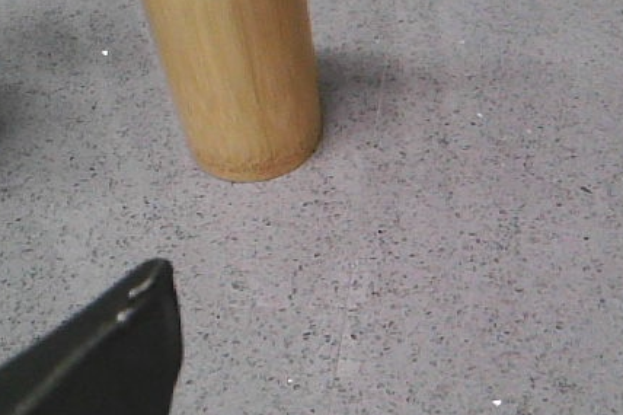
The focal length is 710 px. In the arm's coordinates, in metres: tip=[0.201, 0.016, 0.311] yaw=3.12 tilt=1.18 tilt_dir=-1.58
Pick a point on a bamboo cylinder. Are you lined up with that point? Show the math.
Bamboo cylinder: at (229, 26)
Going straight down, the gripper lands: below the image
Error right in the image ≈ -0.084 m
Error up in the image ≈ 0.196 m
Image right, in the arm's axes = (cos(yaw), sin(yaw)) = (cos(3.12), sin(3.12)) = (-1.000, 0.022)
Image up, in the arm's axes = (-sin(yaw), cos(yaw)) = (-0.022, -1.000)
Move = error right × image right + error up × image up = -0.084 × (-1.000, 0.022) + 0.196 × (-0.022, -1.000) = (0.080, -0.198) m
New position = tip + move = (0.201, 0.016) + (0.080, -0.198) = (0.281, -0.182) m
Length of the move = √(0.080² + (-0.198)²) = 0.214 m
Lined up (within 0.02 m)? 0.214 ≥ 0.02, so no
